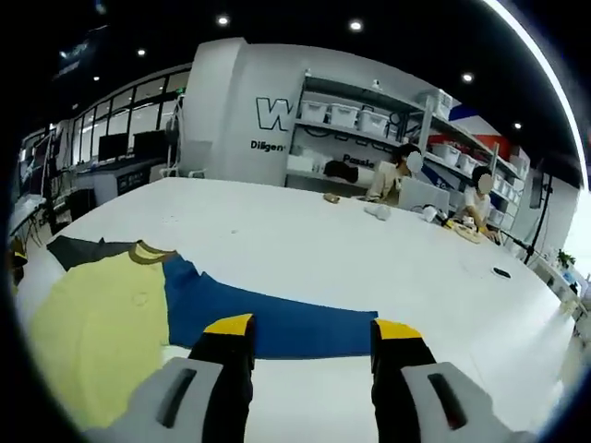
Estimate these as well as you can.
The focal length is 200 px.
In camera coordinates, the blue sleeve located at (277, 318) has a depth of 26.4 centimeters.
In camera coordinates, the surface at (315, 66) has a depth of 192.2 centimeters.
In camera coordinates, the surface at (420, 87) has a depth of 196.6 centimeters.
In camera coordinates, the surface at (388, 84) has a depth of 199.7 centimeters.
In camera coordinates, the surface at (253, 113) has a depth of 218.7 centimeters.
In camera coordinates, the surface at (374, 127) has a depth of 175.9 centimeters.
